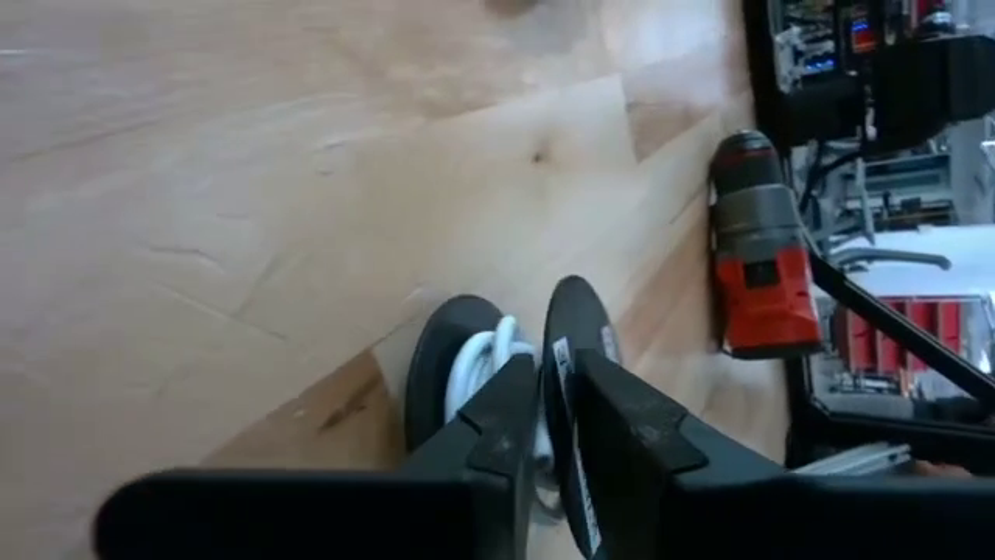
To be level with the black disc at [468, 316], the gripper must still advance 3.4 centimeters.
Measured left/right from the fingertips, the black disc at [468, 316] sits 1.9 centimeters left.
